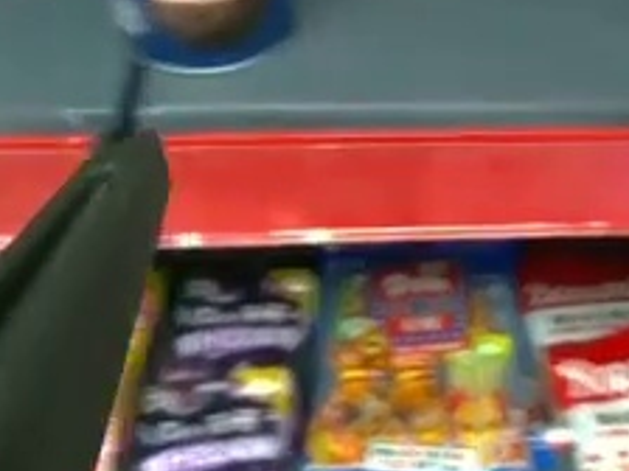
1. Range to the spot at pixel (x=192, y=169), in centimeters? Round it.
32 cm
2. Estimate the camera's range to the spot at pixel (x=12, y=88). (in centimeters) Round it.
33 cm
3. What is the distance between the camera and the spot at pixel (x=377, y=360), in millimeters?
695 mm
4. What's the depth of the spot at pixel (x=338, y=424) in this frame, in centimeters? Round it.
67 cm
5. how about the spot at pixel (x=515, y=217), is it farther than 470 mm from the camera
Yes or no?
no
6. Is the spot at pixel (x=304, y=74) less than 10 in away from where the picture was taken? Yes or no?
no
